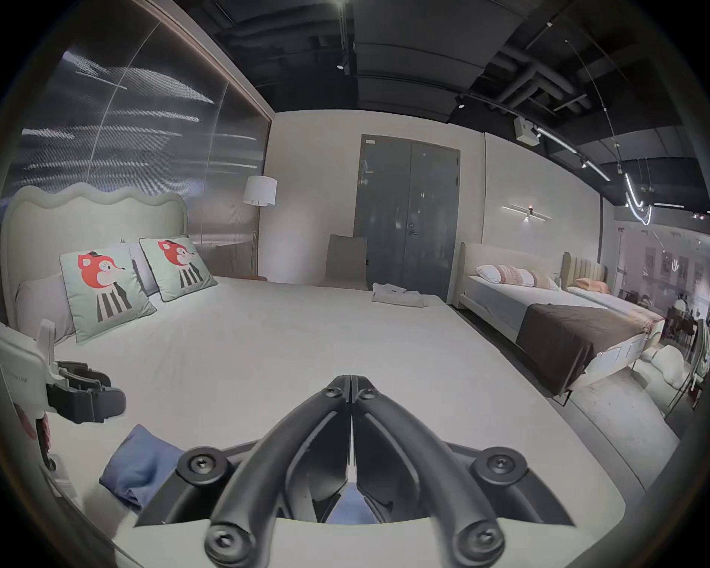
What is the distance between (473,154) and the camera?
2514 mm

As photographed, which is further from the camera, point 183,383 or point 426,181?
point 426,181

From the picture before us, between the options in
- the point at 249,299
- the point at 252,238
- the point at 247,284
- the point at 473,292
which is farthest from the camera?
the point at 252,238

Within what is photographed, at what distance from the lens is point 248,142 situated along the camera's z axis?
2.124 metres

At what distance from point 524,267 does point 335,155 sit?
10.507ft

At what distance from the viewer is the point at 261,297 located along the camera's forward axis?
1.039 meters

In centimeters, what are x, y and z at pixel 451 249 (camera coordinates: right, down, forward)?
(138.6, -49.6, 284.8)

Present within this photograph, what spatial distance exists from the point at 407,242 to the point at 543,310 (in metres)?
1.958

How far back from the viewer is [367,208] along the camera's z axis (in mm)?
2761

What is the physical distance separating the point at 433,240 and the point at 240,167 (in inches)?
107.07

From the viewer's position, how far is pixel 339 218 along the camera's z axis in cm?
278.6

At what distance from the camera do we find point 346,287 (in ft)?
5.918

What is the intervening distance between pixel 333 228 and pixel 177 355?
255.7 cm

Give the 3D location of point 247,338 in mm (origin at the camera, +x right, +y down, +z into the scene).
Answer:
(-347, 175, 617)

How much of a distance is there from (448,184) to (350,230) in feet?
5.129

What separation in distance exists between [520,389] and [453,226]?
2.770m

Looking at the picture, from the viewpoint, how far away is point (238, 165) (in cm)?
207.2

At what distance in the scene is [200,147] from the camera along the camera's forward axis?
136.2 cm

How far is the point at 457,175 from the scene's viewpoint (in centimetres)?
260.9

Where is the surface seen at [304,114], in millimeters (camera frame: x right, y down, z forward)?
(-751, -2514, 2464)

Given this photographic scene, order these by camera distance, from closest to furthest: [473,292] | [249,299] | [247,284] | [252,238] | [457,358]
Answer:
1. [457,358]
2. [249,299]
3. [247,284]
4. [473,292]
5. [252,238]

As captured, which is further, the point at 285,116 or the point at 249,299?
the point at 285,116

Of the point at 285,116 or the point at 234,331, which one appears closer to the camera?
the point at 234,331
